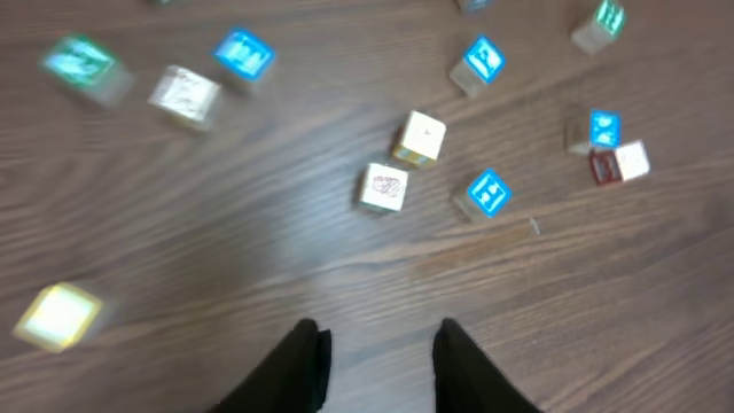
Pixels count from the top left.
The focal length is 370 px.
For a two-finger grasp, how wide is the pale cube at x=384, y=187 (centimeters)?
3.7 cm
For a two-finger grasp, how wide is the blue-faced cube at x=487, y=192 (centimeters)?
4.3 cm
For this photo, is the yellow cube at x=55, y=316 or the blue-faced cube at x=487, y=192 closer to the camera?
the yellow cube
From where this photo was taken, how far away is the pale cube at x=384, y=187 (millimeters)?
281 mm
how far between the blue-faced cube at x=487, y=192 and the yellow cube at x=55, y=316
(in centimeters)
30.7 cm
